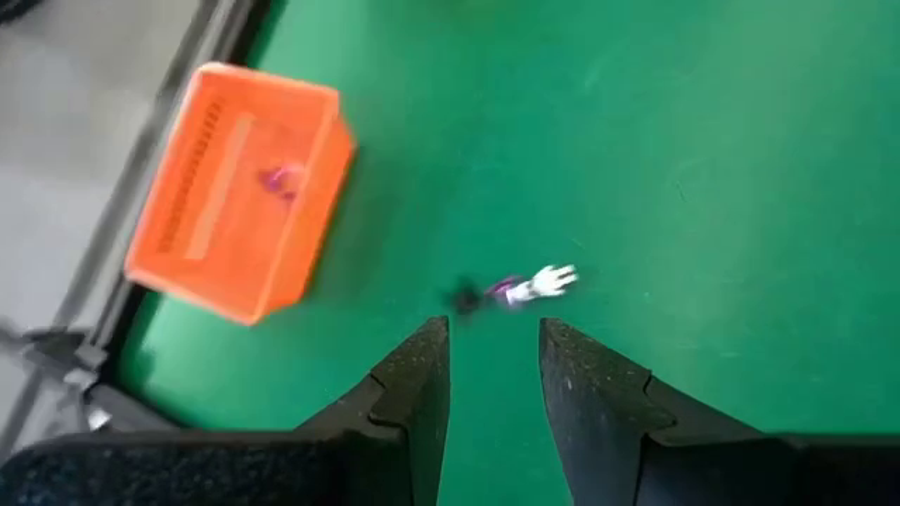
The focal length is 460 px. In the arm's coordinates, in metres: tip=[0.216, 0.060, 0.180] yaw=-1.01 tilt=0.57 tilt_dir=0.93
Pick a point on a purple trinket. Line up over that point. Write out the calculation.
Purple trinket: at (281, 179)
Spot straight below the gripper: (539, 337)
Gap right in the picture ~ -0.186 m
Gap up in the picture ~ 0.119 m
Picture right, in the arm's axes = (cos(yaw), sin(yaw)) = (cos(-1.01), sin(-1.01)) = (0.532, -0.847)
Picture up, in the arm's axes = (-sin(yaw), cos(yaw)) = (0.847, 0.532)
Move = gap right * picture right + gap up * picture up = -0.186 * (0.532, -0.847) + 0.119 * (0.847, 0.532) = (0.002, 0.221) m
Goal = tip + move = (0.216, 0.060) + (0.002, 0.221) = (0.218, 0.281) m
Length of the move = sqrt(0.002**2 + 0.221**2) = 0.221 m
Lined up before moving (within 0.02 m)? 0.221 >= 0.02, so no
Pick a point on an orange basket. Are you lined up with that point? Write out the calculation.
Orange basket: at (241, 190)
Spot straight below the gripper: (539, 337)
Gap right in the picture ~ -0.221 m
Gap up in the picture ~ 0.113 m
Picture right, in the arm's axes = (cos(yaw), sin(yaw)) = (cos(-1.01), sin(-1.01)) = (0.532, -0.847)
Picture up, in the arm's axes = (-sin(yaw), cos(yaw)) = (0.847, 0.532)
Move = gap right * picture right + gap up * picture up = -0.221 * (0.532, -0.847) + 0.113 * (0.847, 0.532) = (-0.022, 0.247) m
Goal = tip + move = (0.216, 0.060) + (-0.022, 0.247) = (0.194, 0.307) m
Length of the move = sqrt((-0.022)**2 + 0.247**2) = 0.248 m
Lined up (within 0.02 m)? 0.248 >= 0.02, so no
